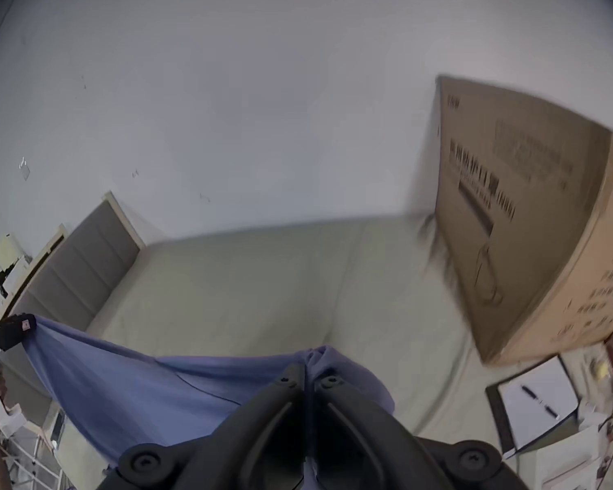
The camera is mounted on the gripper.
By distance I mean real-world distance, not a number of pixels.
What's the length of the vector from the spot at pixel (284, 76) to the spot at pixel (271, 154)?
About 0.279 meters, straight-line.
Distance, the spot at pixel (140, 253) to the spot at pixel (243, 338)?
Around 0.958 meters.
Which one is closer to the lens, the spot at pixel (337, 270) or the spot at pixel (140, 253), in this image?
That's the spot at pixel (337, 270).
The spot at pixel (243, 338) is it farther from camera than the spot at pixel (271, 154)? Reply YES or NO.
NO
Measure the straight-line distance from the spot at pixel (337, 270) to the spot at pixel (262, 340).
It comes to 0.291 meters.
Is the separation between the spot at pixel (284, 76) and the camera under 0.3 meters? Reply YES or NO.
NO
